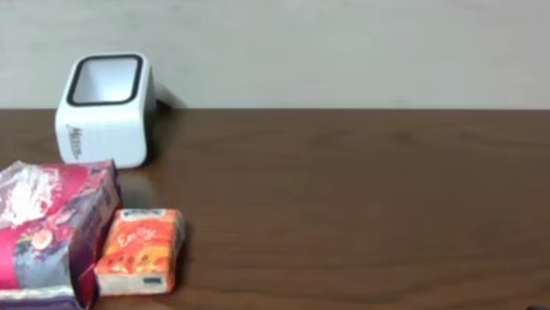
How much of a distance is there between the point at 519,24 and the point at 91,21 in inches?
19.44

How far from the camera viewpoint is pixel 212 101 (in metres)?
0.62

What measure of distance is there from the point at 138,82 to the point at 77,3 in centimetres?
15.7

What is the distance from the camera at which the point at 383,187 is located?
1.472 feet

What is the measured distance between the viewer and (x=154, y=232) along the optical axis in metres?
0.34

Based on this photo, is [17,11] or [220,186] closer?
[220,186]

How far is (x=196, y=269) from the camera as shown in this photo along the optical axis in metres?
0.36

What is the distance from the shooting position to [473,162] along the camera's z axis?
48.7 cm

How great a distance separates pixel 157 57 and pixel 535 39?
1.445ft

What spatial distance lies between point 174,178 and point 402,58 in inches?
11.90

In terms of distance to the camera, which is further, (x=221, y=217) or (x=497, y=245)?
(x=221, y=217)

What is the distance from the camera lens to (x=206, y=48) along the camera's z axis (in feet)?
1.92

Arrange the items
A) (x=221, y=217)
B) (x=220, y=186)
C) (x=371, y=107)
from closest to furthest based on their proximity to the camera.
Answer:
(x=221, y=217), (x=220, y=186), (x=371, y=107)

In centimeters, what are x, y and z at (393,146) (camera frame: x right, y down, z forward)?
(12.7, -0.9, 52.1)

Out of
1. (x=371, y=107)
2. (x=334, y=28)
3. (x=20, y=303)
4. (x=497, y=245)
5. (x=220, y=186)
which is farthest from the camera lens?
(x=371, y=107)

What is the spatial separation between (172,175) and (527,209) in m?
0.33

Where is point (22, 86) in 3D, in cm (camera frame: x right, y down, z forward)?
(-33.0, -8.9, 62.6)

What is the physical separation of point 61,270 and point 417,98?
45.6cm

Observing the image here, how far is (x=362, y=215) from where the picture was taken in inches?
16.18

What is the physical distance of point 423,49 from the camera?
0.57 metres

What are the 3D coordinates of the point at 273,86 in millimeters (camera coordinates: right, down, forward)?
(-2, -84, 603)

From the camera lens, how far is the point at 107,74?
1.665ft

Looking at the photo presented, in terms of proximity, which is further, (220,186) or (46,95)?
(46,95)
